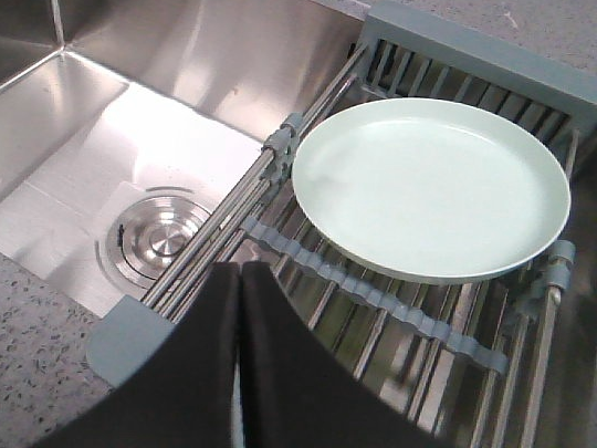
how wide is the plate at 430,188, more than 5 in?
a) No
b) Yes
=> b
Depth reading at the plate at 430,188?
a) 4 in
b) 10 in
c) 6 in
d) 15 in
=> d
